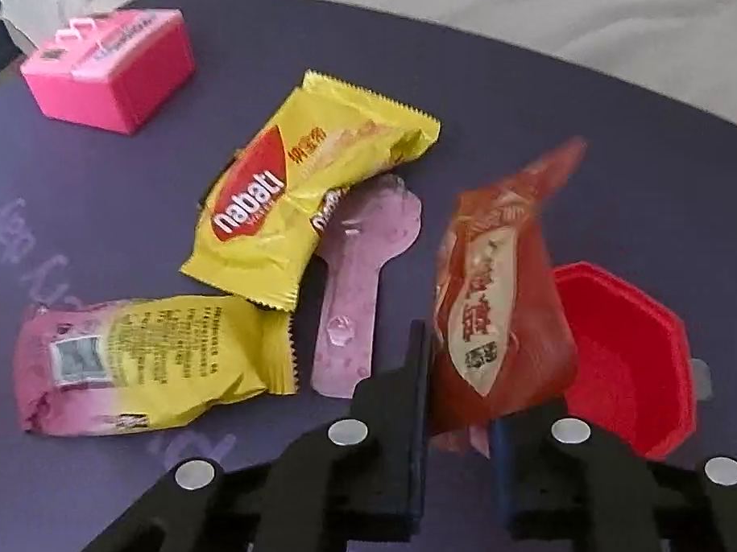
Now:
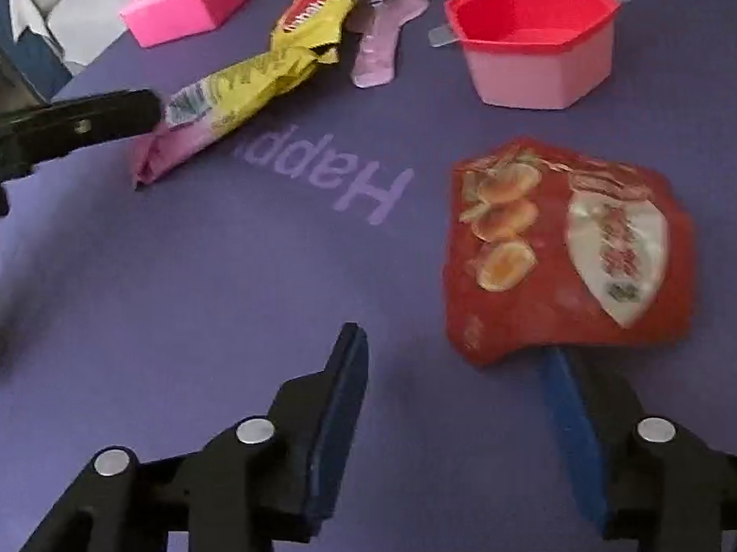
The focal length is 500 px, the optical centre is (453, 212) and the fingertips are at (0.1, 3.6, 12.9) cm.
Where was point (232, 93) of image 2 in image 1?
[142, 389]
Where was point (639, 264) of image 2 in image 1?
out of view
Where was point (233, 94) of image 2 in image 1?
[143, 391]
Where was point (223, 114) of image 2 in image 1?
[130, 411]
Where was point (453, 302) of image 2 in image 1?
out of view
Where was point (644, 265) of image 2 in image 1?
out of view
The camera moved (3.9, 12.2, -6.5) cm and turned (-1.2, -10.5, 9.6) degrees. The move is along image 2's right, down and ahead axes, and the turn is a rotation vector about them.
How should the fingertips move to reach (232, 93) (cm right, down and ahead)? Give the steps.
In image 1: (142, 389)
Lens distortion: too large to triangulate
Estimated depth ≈ 21.3 cm
Right of the camera ≈ -10.3 cm
Down from the camera ≈ -5.6 cm
Offset = (right, down, depth) - fingertips = (-10.3, -5.6, 21.3) - (0.1, 3.6, 12.9) = (-10.4, -9.2, 8.4) cm
Between the fingers? no
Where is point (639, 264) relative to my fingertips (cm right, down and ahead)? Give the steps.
In image 1: out of view, so can't triangulate
Estimated depth ≈ 11.7 cm
Right of the camera ≈ 4.6 cm
Down from the camera ≈ 1.3 cm
Offset = (right, down, depth) - fingertips = (4.6, 1.3, 11.7) - (0.1, 3.6, 12.9) = (4.5, -2.3, -1.2) cm
Between the fingers? no
